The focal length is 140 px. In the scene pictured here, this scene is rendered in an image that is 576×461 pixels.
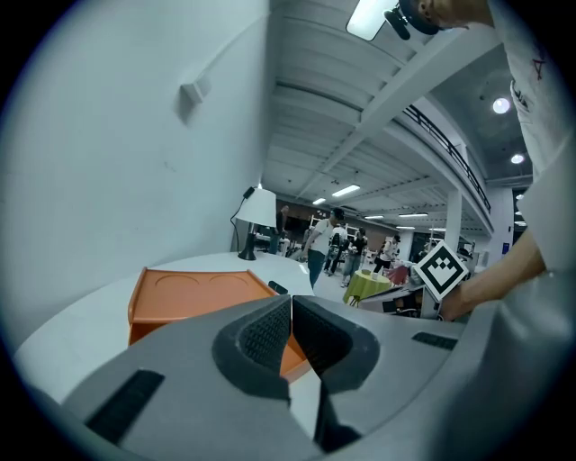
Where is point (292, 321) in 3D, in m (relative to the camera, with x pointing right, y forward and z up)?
(0.002, 0.101, -0.077)

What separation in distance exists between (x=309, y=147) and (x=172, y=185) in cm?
272.3

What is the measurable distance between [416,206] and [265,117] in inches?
194.46

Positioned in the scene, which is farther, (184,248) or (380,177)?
(380,177)

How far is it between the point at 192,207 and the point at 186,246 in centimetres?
17.2

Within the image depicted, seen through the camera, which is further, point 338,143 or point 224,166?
point 338,143

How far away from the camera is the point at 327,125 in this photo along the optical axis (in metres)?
1.788

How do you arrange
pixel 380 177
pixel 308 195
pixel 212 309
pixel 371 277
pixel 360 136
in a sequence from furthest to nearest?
pixel 308 195, pixel 380 177, pixel 371 277, pixel 360 136, pixel 212 309

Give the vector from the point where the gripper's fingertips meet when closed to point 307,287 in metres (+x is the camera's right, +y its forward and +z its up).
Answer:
(0.058, 0.390, -0.172)

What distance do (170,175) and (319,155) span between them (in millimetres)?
2934

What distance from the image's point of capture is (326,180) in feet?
12.487

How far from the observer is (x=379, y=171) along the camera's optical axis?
2.648m

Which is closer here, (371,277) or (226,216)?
(226,216)

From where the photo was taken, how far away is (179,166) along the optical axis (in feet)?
1.176

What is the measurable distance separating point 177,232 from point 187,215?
8.5 cm

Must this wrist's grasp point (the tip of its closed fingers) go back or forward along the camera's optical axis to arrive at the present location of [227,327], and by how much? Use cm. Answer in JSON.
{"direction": "back", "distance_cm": 5.1}

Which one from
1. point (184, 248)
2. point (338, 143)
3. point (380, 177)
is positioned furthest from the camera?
point (380, 177)

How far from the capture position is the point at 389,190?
3.189 metres

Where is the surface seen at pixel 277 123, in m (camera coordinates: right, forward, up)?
(-0.212, 1.954, 1.789)

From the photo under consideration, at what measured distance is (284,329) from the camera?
92 millimetres

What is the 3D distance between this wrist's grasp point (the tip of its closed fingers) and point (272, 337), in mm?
43

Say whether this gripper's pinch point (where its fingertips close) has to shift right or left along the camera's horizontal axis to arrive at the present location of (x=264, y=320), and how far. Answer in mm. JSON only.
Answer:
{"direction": "left", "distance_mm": 24}

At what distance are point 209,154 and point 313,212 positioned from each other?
13.159ft

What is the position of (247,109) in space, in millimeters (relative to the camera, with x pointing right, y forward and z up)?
(-293, 722, 817)

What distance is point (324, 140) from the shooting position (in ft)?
7.060

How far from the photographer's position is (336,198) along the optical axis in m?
4.163

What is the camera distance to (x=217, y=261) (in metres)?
0.536
